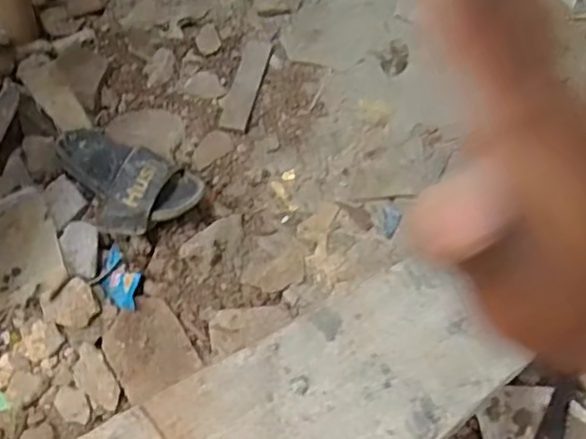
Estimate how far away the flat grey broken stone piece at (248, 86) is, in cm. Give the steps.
Edges: (257, 40), (228, 130)
True size ≈ 15.7 cm
Size in the image = √((257 - 228)² + (130 - 40)²) = 95 px
Focal length ≈ 610 px
Depth = focal length × true size / size in the image = 610 × 15.7 / 95 = 100.8 cm
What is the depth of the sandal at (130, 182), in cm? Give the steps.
Edges: (56, 141), (191, 208)
True size ≈ 22.6 cm
Size in the image = √((191 - 56)² + (208 - 141)²) = 151 px
Depth = focal length × true size / size in the image = 610 × 22.6 / 151 = 91.3 cm
